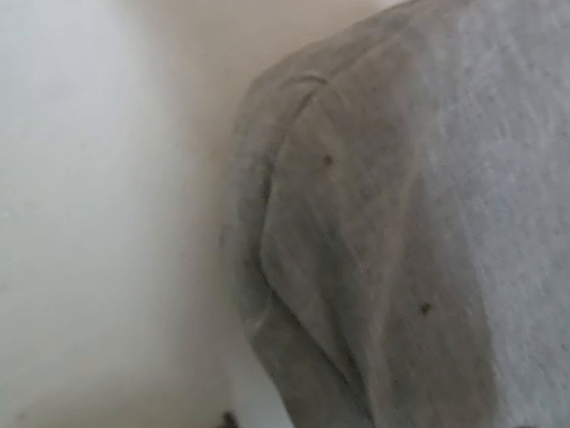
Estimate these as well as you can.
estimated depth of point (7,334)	8.9 centimetres.
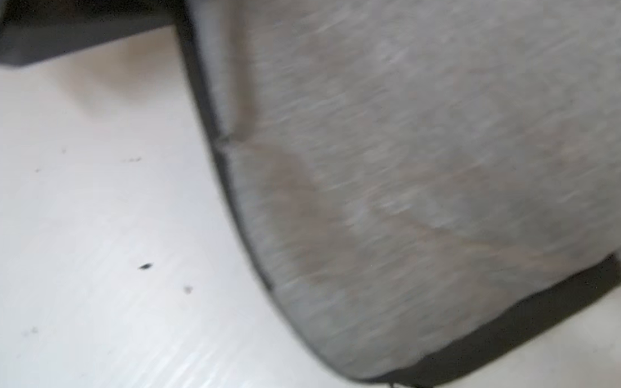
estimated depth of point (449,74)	10.8 centimetres.
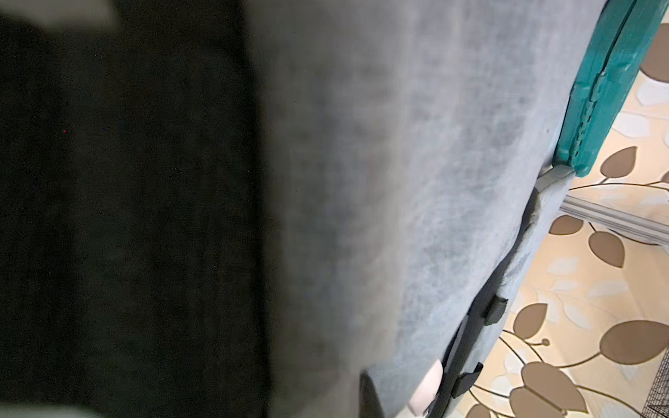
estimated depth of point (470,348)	37.9 centimetres.
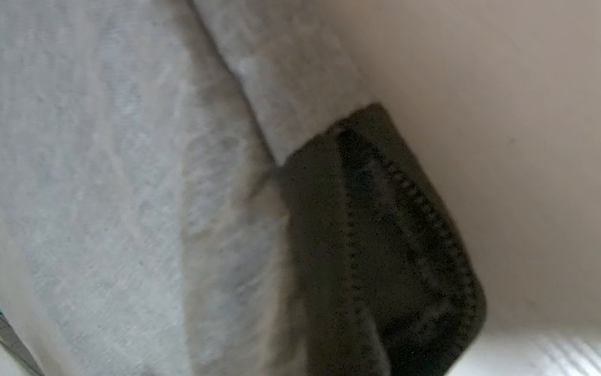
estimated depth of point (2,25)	14.2 centimetres.
